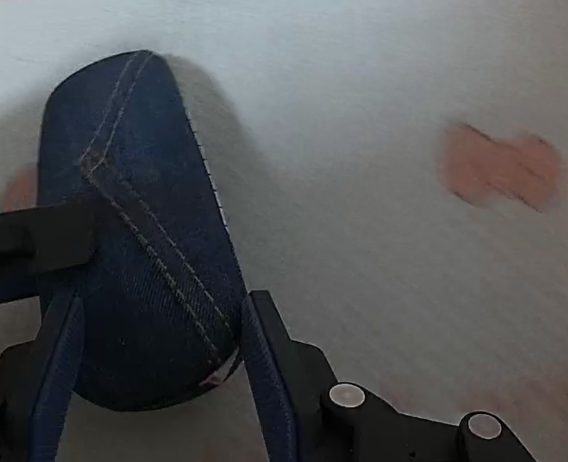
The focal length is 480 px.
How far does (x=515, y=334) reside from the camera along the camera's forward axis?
15.8 cm

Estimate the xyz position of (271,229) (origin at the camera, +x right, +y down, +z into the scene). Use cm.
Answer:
(-0.5, -0.1, 18.4)

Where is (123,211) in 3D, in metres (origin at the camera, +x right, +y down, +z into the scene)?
(-0.051, -0.006, 0.149)

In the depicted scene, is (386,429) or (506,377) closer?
(386,429)

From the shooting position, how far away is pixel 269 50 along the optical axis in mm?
219

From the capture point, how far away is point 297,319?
170mm

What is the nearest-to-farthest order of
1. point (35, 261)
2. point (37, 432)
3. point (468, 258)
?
point (37, 432)
point (35, 261)
point (468, 258)

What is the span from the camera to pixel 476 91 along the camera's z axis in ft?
0.646

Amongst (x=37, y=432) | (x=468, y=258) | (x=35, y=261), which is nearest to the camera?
(x=37, y=432)

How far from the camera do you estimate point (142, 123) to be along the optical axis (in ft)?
0.557

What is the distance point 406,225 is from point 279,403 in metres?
0.104

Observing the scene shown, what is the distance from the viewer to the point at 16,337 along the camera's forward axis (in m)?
0.175

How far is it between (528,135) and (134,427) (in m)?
0.194

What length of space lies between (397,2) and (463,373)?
17.4cm

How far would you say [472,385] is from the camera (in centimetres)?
15.3

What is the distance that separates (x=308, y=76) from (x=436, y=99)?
2.33 inches

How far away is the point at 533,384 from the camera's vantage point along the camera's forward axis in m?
0.150

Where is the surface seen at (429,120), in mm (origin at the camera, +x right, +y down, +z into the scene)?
(63, -44, 194)

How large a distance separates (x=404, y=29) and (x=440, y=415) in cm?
16.8

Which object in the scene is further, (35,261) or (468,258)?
(468,258)

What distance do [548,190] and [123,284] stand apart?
0.165m

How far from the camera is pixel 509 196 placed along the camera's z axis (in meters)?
0.177

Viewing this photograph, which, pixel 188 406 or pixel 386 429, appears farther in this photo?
pixel 188 406
